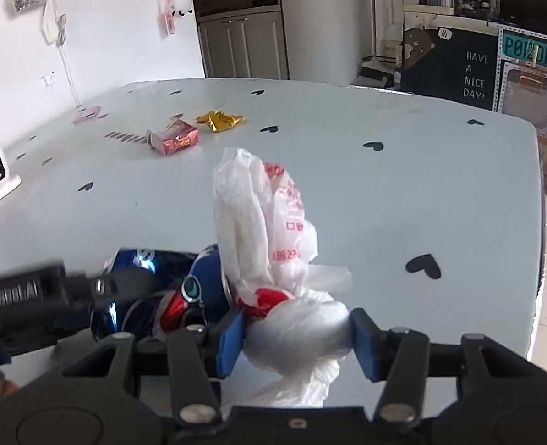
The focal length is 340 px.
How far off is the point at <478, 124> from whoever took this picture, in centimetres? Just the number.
43.3
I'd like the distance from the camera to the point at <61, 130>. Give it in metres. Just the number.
0.768
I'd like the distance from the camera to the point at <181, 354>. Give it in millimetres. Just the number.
79
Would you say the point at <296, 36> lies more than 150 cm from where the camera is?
yes
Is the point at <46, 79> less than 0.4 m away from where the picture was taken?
no
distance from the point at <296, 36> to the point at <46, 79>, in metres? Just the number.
1.776
